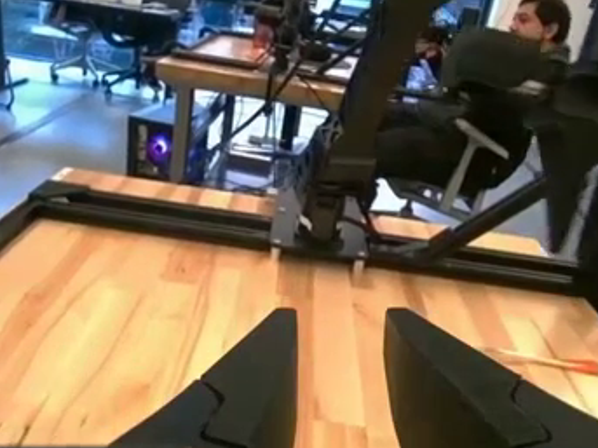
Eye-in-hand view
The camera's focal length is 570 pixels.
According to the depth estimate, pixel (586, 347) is 62.0 cm from the camera.
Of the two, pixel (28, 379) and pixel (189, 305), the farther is pixel (189, 305).
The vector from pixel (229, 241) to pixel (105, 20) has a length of 341.8 cm.
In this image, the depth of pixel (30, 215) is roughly 68.1 cm.
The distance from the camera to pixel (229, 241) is 71.1 cm.
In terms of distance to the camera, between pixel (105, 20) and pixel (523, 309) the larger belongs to pixel (105, 20).
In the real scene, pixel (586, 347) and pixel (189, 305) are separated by 43.6 cm, point to point.
